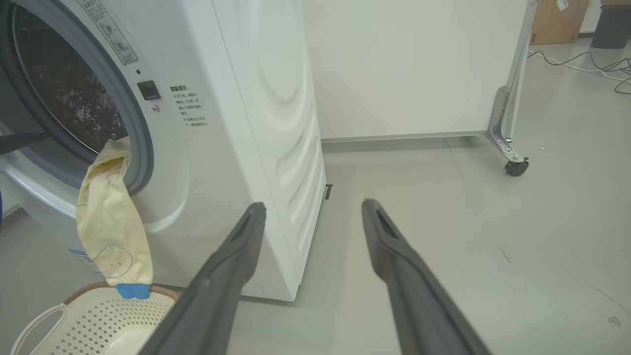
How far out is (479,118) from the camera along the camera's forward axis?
86.6 cm

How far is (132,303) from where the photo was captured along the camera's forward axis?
1.581ft

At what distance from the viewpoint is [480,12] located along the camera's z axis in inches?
27.42

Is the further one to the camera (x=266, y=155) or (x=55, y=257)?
(x=55, y=257)

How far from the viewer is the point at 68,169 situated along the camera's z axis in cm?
42.4

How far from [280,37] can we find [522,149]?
0.956 meters

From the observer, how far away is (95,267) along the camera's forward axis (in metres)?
0.609

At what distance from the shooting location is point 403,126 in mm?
909

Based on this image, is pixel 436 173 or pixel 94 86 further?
pixel 436 173

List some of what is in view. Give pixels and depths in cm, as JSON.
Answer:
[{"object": "grey floor", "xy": [493, 246], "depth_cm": 57.9}]

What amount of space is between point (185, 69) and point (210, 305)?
25.2cm

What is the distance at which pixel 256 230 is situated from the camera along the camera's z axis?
0.305ft

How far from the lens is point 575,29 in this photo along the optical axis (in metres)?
1.538

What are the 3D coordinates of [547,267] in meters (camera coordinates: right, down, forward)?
(0.518, 0.209, 0.516)

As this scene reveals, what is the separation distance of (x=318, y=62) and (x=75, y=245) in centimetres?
84.0

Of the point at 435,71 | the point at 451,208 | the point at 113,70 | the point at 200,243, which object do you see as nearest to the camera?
the point at 113,70

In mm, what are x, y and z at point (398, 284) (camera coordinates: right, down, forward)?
(25, 33, 72)

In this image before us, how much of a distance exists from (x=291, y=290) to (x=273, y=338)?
0.337 ft
